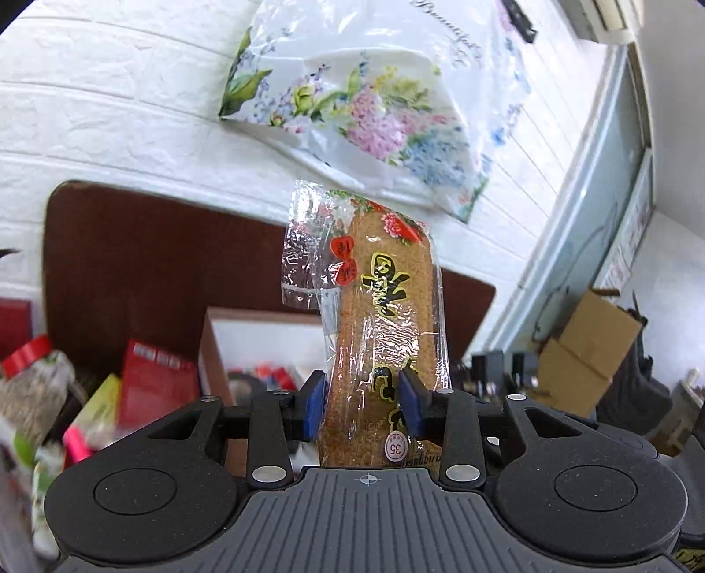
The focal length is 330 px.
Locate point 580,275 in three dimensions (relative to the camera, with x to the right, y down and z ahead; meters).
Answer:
(0.977, -0.109, 1.260)

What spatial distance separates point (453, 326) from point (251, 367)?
0.45 metres

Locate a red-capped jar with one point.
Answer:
(31, 379)

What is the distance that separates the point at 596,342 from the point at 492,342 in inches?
23.44

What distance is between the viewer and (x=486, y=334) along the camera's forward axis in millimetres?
954

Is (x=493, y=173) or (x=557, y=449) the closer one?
(x=557, y=449)

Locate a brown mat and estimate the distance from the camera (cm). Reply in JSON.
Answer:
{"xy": [132, 273], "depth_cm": 30.5}

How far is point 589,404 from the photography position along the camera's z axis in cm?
111.7

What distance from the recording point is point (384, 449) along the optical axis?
0.427ft

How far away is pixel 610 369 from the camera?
42.33 inches

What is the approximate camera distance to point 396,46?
28.1 centimetres

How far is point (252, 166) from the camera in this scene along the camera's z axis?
35.1 centimetres

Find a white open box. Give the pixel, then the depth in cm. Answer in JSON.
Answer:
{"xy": [260, 334], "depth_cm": 43.3}

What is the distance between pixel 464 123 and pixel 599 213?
3.652ft

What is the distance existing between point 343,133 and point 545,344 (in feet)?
4.46

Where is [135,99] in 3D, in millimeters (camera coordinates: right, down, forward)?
(-237, -206, 230)

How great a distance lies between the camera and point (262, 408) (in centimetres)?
8.9

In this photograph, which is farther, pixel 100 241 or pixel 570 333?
pixel 570 333

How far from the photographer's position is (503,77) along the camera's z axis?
42.0cm

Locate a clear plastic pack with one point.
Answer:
[378, 317]

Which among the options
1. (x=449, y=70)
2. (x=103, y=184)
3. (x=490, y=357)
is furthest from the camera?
(x=490, y=357)
